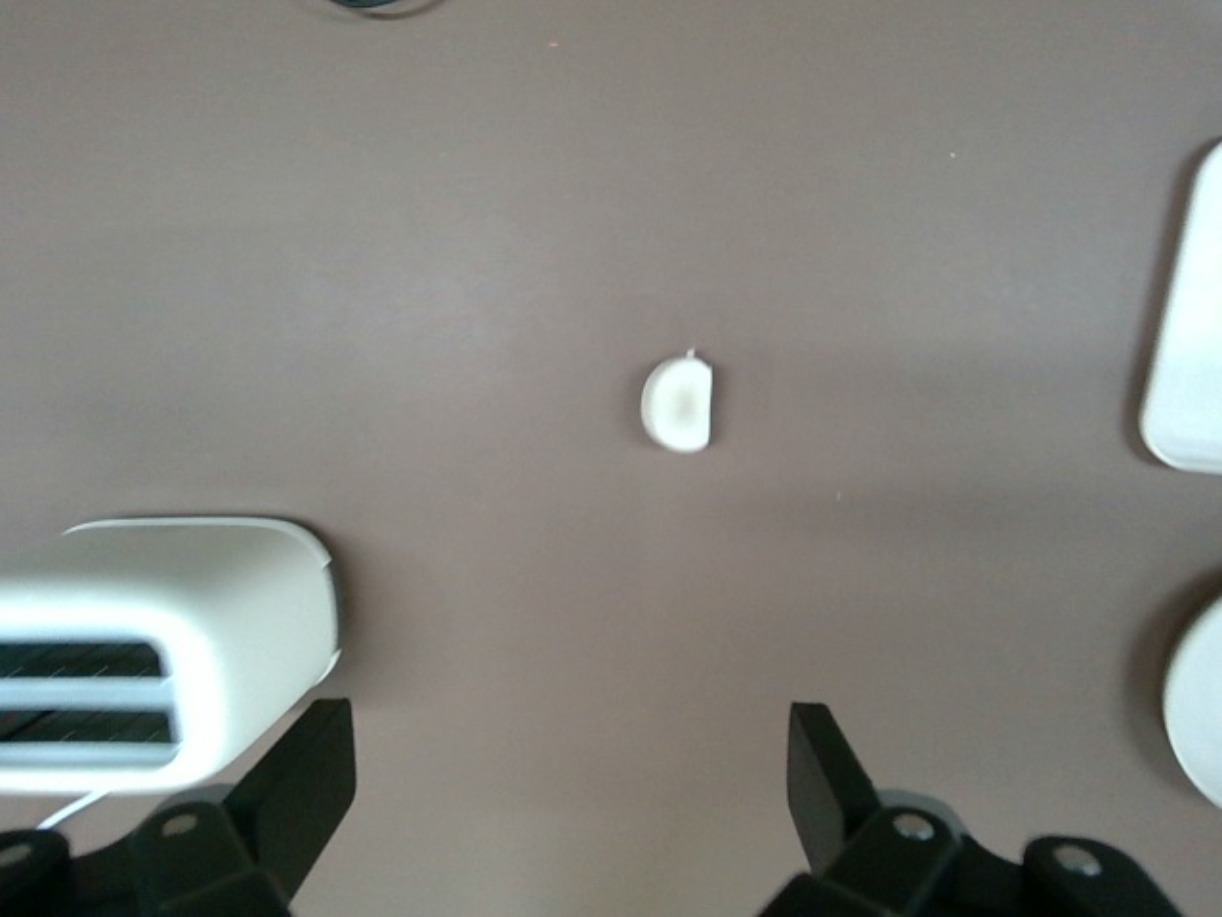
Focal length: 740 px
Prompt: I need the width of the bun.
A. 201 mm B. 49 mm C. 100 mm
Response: B

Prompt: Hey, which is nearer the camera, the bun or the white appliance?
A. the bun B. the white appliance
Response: B

